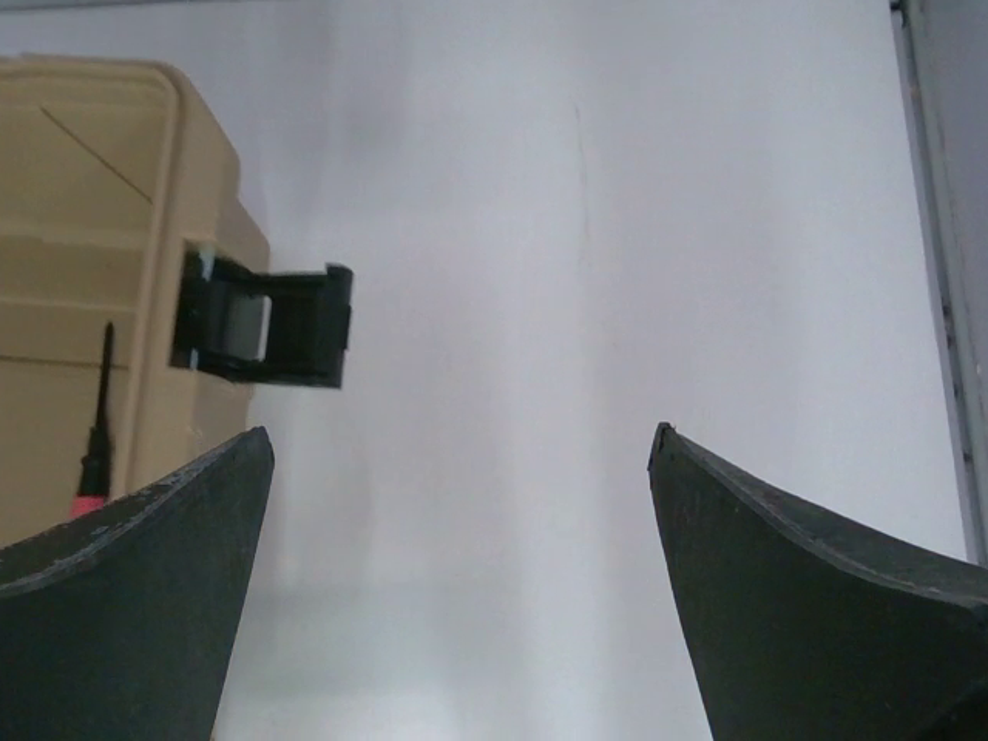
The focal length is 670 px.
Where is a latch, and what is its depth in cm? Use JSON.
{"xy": [263, 323], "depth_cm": 29.2}
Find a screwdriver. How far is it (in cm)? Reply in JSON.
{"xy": [94, 463], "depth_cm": 40.3}
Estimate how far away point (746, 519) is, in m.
0.101
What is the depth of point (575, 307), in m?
0.427
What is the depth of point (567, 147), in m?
0.441
